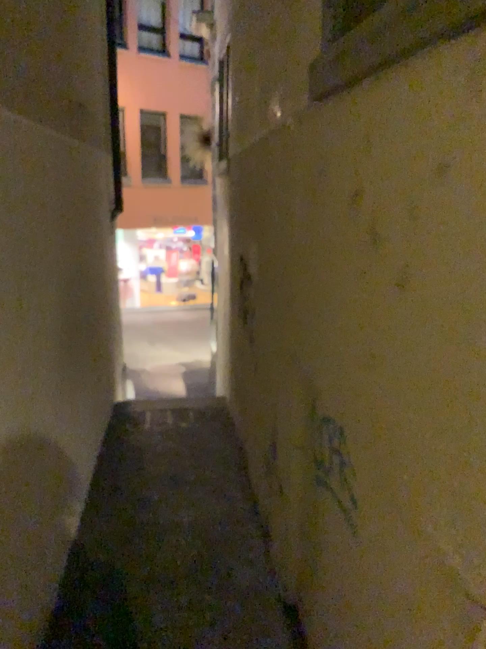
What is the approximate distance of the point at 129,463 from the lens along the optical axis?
4.76m

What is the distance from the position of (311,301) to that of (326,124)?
0.70 m

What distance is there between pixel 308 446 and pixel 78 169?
290cm

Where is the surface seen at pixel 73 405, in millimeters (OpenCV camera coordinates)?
(-1178, 616, 3816)

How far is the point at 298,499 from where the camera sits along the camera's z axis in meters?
2.75

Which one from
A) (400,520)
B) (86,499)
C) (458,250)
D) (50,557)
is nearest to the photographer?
(458,250)

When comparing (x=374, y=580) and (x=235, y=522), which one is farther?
(x=235, y=522)

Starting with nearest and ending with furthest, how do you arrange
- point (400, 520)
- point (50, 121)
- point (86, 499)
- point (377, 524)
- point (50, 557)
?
point (400, 520) → point (377, 524) → point (50, 557) → point (50, 121) → point (86, 499)

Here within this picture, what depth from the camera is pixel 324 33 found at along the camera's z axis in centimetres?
192

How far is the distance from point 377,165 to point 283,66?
1.30 meters

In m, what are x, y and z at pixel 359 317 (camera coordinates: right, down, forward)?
(0.37, 0.00, 1.72)

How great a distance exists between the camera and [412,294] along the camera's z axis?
133 centimetres

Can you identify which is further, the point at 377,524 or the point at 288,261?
the point at 288,261

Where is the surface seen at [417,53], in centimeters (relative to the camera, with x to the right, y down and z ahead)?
(40, -60, 125)

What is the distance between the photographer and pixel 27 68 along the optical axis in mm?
2871

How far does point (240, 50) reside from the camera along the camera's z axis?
3.89m

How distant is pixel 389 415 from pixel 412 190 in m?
0.60

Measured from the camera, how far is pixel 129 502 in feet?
13.5

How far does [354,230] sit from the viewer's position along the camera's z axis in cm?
174

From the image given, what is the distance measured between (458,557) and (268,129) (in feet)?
8.18

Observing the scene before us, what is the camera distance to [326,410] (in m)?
2.14

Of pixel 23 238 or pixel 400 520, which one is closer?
pixel 400 520

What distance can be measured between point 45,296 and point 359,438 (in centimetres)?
203
